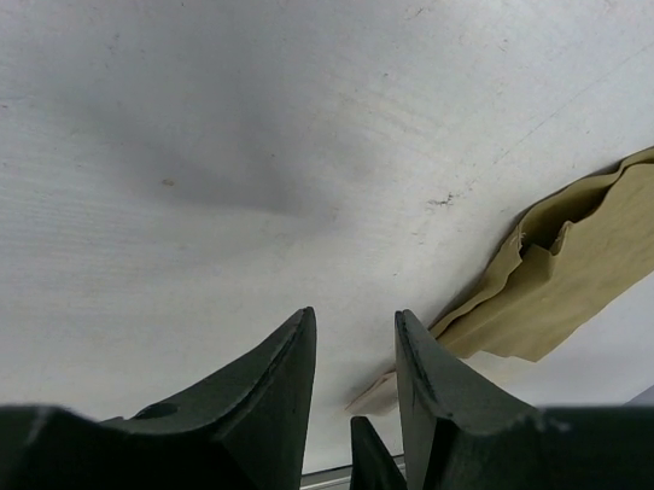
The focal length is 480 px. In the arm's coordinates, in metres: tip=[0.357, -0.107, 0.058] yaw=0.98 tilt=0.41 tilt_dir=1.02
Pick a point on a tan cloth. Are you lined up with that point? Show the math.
Tan cloth: at (605, 232)
Where the gripper would land: (312, 222)
Gap right in the picture ≈ 0.162 m
Gap up in the picture ≈ -0.065 m
Picture right, in the arm's axes = (cos(yaw), sin(yaw)) = (cos(0.98), sin(0.98)) = (0.557, 0.830)
Picture up, in the arm's axes = (-sin(yaw), cos(yaw)) = (-0.830, 0.557)
Move = gap right × picture right + gap up × picture up = 0.162 × (0.557, 0.830) + (-0.065) × (-0.830, 0.557) = (0.144, 0.098) m
Target = tip + move = (0.357, -0.107) + (0.144, 0.098) = (0.501, -0.009) m
Distance to move = √(0.144² + 0.098²) = 0.174 m
Lined up (within 0.02 m)? 0.174 ≥ 0.02, so no
